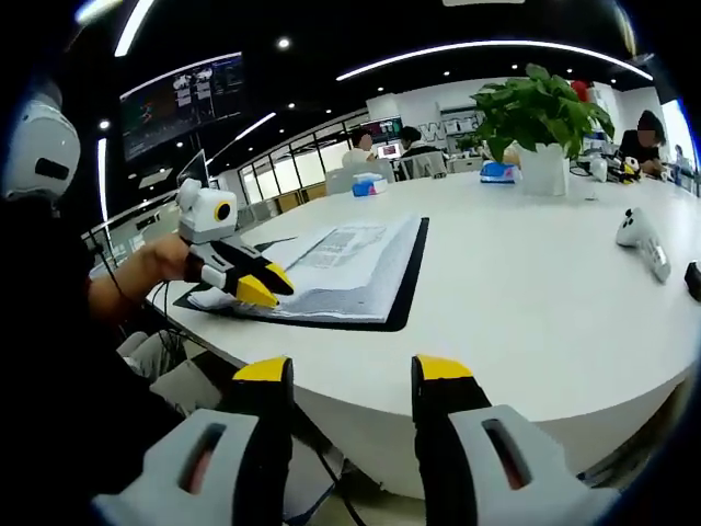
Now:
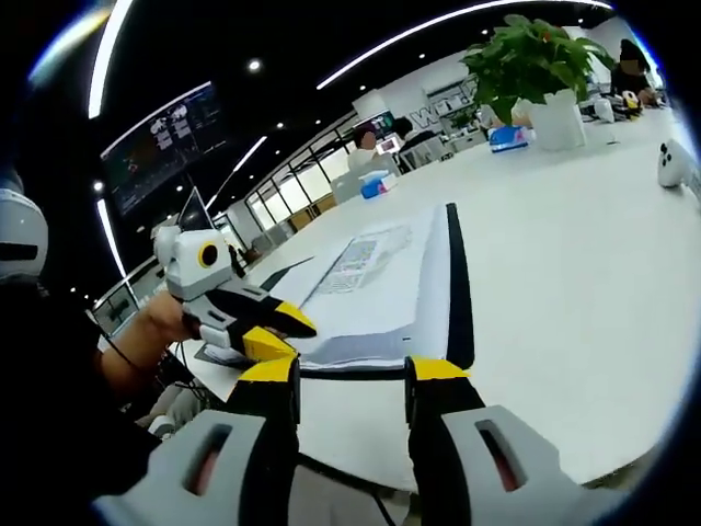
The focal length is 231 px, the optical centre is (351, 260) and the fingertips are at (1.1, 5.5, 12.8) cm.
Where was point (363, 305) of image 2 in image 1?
[333, 278]
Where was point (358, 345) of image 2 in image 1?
[325, 301]
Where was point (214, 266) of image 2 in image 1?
[224, 221]
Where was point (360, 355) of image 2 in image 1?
[326, 308]
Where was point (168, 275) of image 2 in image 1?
[183, 220]
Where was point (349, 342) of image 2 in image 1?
[319, 298]
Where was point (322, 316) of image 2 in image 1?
[300, 281]
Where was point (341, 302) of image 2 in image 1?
[316, 274]
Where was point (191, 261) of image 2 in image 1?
[207, 212]
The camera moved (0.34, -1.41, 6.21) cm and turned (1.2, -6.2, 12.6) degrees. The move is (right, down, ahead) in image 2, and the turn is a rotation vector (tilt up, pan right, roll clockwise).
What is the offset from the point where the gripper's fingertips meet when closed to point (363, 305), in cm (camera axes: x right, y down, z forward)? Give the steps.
In image 1: (333, 278)
Lens distortion: small
With the camera's turn undone = (333, 278) rotated by (-1.2, 6.2, -12.6) degrees = (363, 284)
Parallax in y = 284 - 305 = -21 px
Pixels from centre = 284 - 260 = 24 px
Depth = (focal length * move down - pixels from centre * move ahead) / parallax = (231 * (-1.41) - 24 * 6.21) / (-21) = (-325.71 - 149.04) / (-21) = -474.75 / (-21) = 22.6 cm
Right of the camera = (x - centre x) * depth / focal length = (363 - 351) * 22.6 / 231 = 1.2 cm
Down from the camera = (y - centre y) * depth / focal length = (305 - 260) * 22.6 / 231 = 4.4 cm
Offset = (right, down, depth) - fingertips = (1.2, 4.4, 22.6) - (1.1, 5.5, 12.8) = (0.1, -1.1, 9.8) cm
Would closing now pinch that exact spot? no
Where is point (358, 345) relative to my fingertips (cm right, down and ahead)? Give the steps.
In image 1: (325, 301)
Lens distortion: too large to triangulate
Depth ≈ 16.7 cm
Right of the camera ≈ 0.6 cm
Down from the camera ≈ 6.5 cm
Offset = (right, down, depth) - fingertips = (0.6, 6.5, 16.7) - (1.1, 5.5, 12.8) = (-0.5, 1.0, 3.9) cm
Would closing now pinch that exact spot? no
